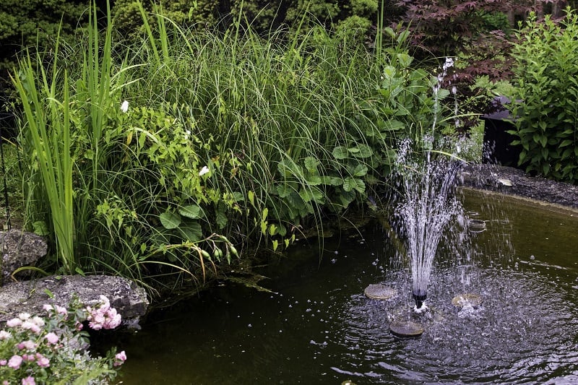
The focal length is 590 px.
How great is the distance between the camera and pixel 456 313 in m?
3.47

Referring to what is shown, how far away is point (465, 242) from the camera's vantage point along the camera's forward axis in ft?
15.1

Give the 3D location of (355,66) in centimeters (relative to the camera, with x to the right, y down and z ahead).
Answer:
(62, -117, 545)

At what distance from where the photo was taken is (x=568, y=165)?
218 inches

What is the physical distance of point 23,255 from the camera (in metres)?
3.31

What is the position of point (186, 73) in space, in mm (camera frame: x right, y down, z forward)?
(-746, -864, 4238)

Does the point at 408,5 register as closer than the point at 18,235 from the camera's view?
No

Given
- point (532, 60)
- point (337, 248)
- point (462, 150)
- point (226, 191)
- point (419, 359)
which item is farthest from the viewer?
point (462, 150)

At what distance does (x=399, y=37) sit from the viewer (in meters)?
5.41

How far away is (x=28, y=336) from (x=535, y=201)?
4.68m

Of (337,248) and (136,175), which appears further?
(337,248)

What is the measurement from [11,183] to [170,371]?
258 centimetres

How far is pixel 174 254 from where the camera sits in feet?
11.7

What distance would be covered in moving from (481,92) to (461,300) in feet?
10.6

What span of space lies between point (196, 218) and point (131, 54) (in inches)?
99.9

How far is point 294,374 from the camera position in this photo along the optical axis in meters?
2.95

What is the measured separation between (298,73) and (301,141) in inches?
29.1

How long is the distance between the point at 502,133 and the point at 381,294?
328cm

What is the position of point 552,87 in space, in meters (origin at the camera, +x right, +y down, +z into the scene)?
(2.52, -1.00, 5.60)

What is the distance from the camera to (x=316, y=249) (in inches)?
177

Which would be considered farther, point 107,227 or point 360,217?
point 360,217

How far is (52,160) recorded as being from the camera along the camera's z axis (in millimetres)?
3383

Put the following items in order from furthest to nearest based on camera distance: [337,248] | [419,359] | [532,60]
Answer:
1. [532,60]
2. [337,248]
3. [419,359]
